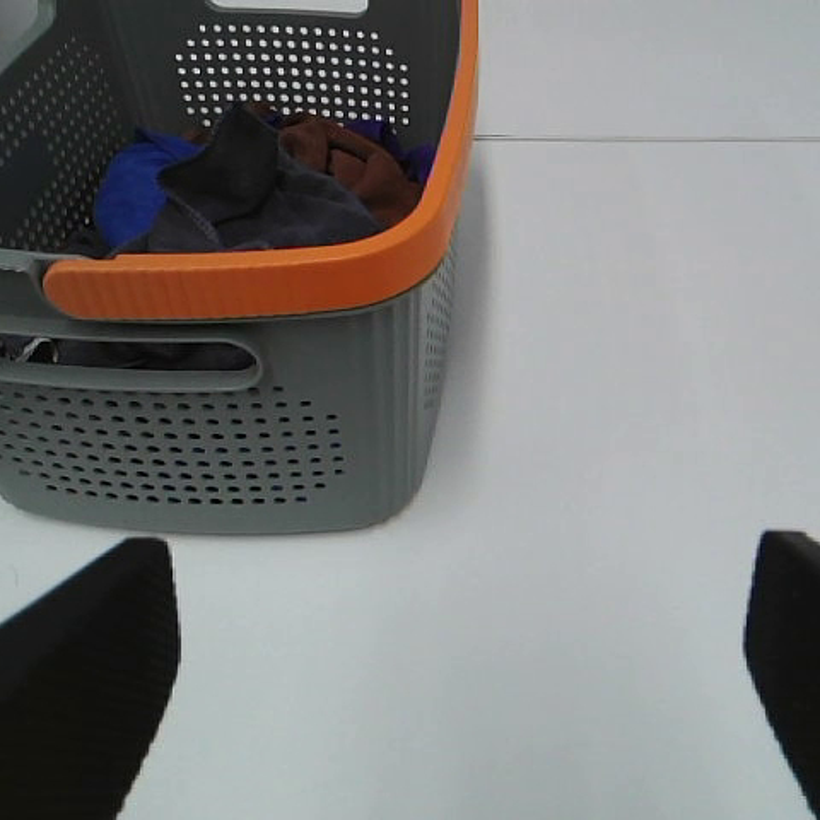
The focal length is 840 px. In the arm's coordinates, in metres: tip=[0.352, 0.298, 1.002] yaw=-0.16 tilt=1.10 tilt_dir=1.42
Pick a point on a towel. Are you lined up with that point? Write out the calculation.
Towel: at (267, 193)
Going straight down, the gripper lands: below the image
Error right in the image: about -0.114 m
Error up in the image: about 0.363 m
Image right, in the arm's axes = (cos(yaw), sin(yaw)) = (cos(-0.16), sin(-0.16)) = (0.987, -0.159)
Image up, in the arm's axes = (-sin(yaw), cos(yaw)) = (0.159, 0.987)
Move = error right * image right + error up * image up = -0.114 * (0.987, -0.159) + 0.363 * (0.159, 0.987) = (-0.055, 0.376) m
Goal = tip + move = (0.352, 0.298) + (-0.055, 0.376) = (0.297, 0.674) m
Length of the move = sqrt((-0.055)^2 + 0.376^2) = 0.380 m
Lined up (within 0.02 m)? 0.380 >= 0.02, so no
